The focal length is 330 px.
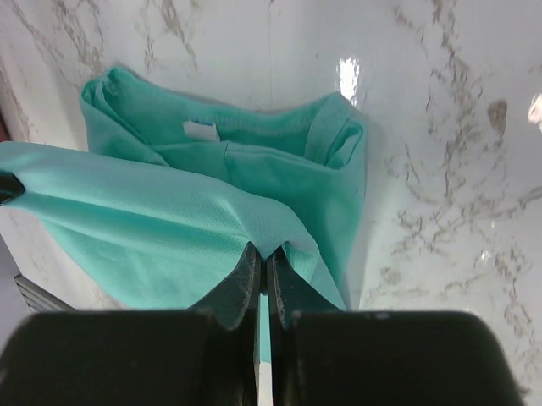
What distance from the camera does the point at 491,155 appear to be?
148mm

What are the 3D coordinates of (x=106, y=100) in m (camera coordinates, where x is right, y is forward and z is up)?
(-0.125, 0.252, 0.080)

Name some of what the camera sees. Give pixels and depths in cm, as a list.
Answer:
- teal shirt (169, 228): 18.0 cm

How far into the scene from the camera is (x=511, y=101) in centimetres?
13.6

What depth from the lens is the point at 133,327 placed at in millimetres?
33

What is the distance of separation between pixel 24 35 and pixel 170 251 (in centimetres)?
26.3

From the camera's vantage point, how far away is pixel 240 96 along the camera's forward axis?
20.3cm

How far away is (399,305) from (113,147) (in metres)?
0.231

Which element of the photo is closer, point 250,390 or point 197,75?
point 250,390

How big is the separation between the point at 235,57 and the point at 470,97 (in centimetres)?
12.5

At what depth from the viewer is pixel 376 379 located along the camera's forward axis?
0.030 meters

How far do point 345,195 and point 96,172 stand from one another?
0.466 feet

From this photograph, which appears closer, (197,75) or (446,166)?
(446,166)

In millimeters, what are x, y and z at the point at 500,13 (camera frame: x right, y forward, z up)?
(89, 126, 73)

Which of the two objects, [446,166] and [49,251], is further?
[49,251]

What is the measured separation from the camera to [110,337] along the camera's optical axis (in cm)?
3.2

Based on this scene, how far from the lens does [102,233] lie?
20.0 centimetres

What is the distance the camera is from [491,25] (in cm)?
12.9
